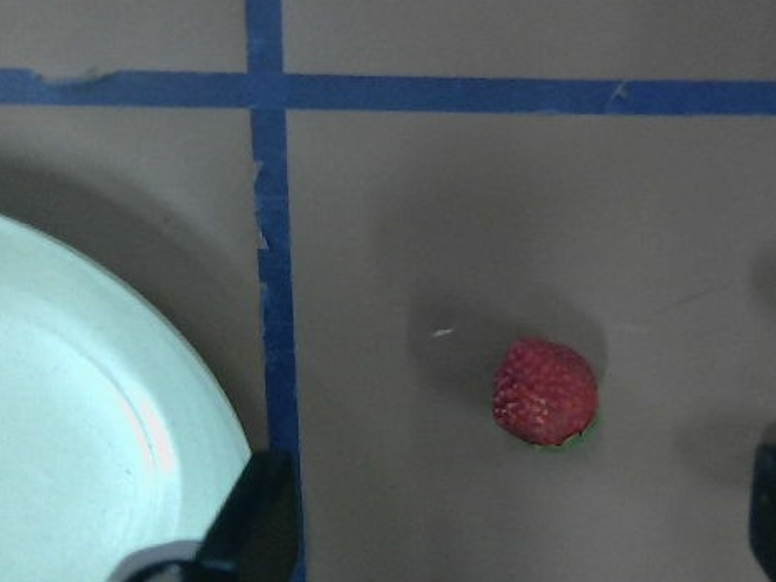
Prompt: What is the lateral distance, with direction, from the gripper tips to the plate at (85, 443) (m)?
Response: Approximately 0.130 m to the left.

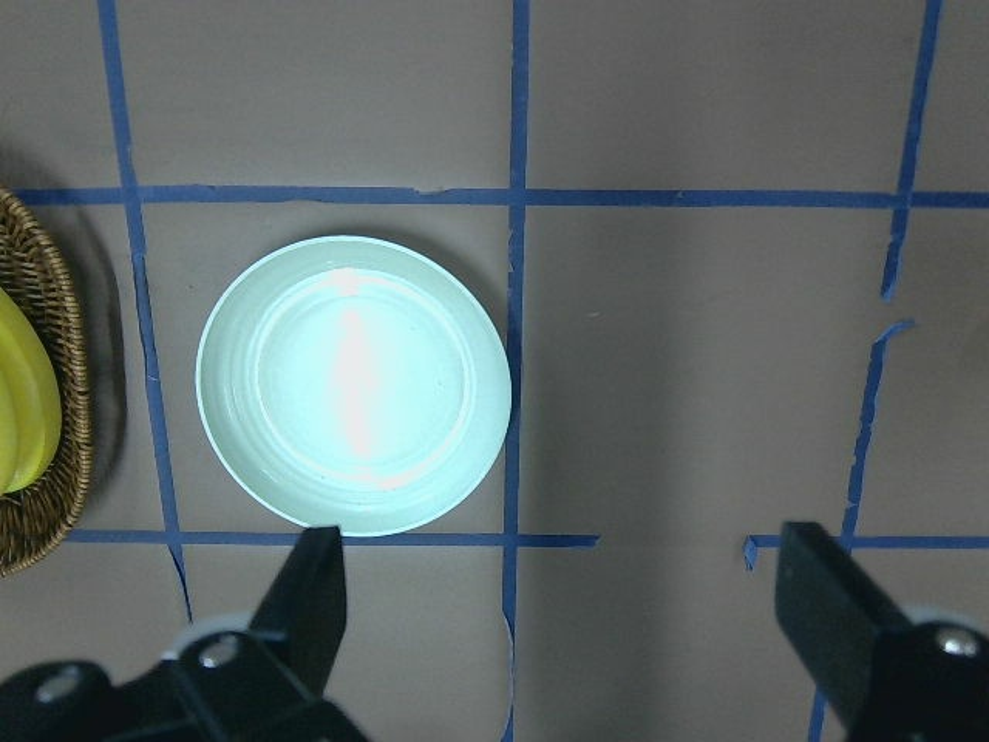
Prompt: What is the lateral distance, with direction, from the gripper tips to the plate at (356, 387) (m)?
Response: Approximately 0.117 m to the left.

